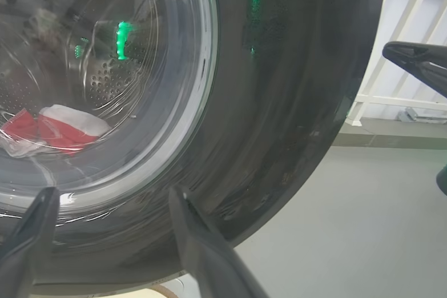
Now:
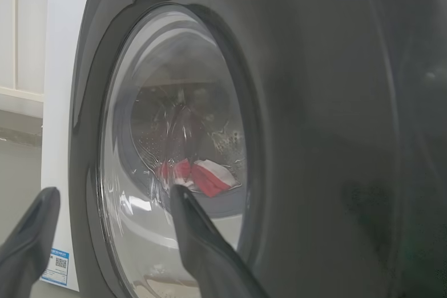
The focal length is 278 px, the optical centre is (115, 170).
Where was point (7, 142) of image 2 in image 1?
out of view
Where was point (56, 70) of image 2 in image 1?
out of view
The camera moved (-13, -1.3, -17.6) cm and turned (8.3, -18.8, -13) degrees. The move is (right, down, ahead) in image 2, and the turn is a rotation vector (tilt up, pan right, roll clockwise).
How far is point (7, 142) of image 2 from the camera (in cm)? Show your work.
In image 1: out of view, so can't triangulate
Depth by eye ~ 146.4 cm
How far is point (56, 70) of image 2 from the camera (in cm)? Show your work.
In image 1: out of view, so can't triangulate
Depth by eye ~ 46.5 cm
